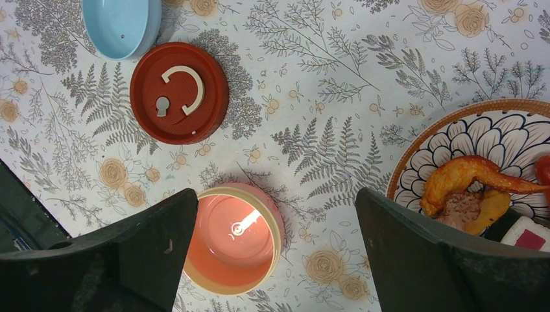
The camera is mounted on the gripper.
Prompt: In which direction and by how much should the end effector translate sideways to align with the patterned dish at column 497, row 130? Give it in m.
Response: Right 0.21 meters

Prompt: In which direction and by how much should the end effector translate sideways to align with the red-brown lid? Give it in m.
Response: Left 0.11 meters

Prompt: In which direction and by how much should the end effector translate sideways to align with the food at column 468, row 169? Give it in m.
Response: Right 0.18 meters

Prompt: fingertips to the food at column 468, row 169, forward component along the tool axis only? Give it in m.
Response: 0.08 meters

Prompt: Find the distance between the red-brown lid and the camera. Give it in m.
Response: 0.31 meters

